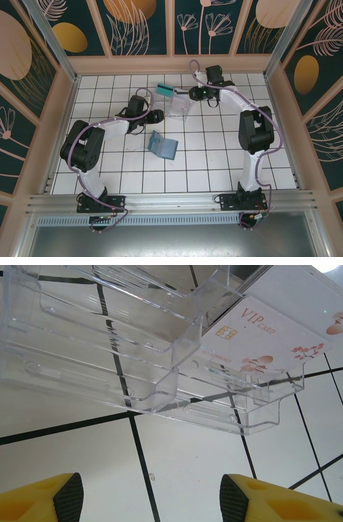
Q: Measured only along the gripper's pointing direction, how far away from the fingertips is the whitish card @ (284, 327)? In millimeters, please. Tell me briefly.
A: Approximately 87 mm.
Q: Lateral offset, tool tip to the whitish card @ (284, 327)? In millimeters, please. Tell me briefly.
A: 84 mm right, roughly.
